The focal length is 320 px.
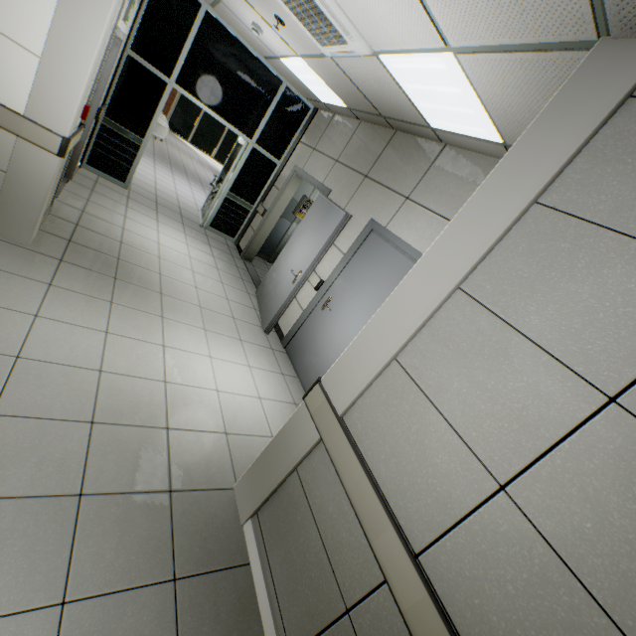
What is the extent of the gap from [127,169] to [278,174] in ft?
9.28

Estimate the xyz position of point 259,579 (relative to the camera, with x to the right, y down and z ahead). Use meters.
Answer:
(-0.36, 1.60, 1.95)

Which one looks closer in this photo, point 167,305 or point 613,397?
point 613,397

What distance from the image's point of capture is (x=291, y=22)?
345cm

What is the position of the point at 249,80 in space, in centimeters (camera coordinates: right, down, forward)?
(-124, -431, 579)

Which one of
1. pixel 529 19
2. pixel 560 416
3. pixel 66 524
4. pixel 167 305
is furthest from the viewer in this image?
pixel 167 305

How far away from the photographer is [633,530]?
938mm

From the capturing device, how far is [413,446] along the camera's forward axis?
1505mm

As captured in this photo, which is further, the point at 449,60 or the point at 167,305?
the point at 167,305

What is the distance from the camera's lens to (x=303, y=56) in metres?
4.19

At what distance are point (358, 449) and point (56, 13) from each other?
3784 mm

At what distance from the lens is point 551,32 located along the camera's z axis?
1.52 metres

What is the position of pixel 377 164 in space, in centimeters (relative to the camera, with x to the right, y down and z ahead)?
(82, -213, 441)

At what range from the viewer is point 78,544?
162 cm

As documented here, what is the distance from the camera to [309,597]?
5.50ft

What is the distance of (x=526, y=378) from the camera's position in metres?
1.25

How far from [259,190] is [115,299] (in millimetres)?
4579

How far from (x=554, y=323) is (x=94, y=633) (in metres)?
2.37

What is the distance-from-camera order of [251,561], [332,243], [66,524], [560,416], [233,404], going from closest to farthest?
1. [560,416]
2. [66,524]
3. [251,561]
4. [233,404]
5. [332,243]

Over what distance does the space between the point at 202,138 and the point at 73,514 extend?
64.0 ft

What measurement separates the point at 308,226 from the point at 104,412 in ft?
12.0

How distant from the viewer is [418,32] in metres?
2.18

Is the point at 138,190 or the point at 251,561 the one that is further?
the point at 138,190
